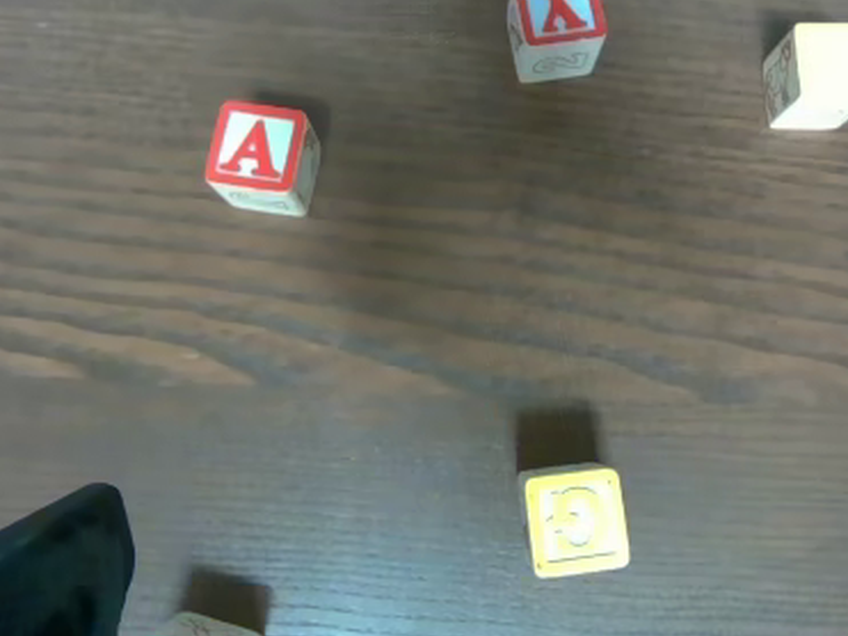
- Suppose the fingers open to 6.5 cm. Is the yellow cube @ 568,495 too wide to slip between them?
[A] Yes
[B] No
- [B] No
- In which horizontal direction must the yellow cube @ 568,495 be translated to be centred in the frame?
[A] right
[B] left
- [B] left
